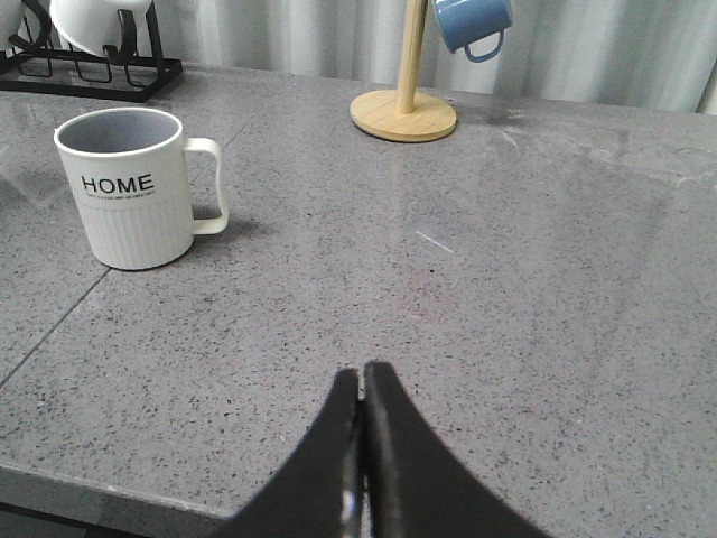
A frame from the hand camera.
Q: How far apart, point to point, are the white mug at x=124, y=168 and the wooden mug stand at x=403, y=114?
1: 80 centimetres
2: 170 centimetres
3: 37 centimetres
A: 3: 37 centimetres
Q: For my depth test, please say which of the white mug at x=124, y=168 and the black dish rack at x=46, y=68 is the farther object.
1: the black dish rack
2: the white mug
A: 1: the black dish rack
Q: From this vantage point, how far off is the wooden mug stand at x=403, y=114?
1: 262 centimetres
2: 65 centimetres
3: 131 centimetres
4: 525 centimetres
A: 2: 65 centimetres
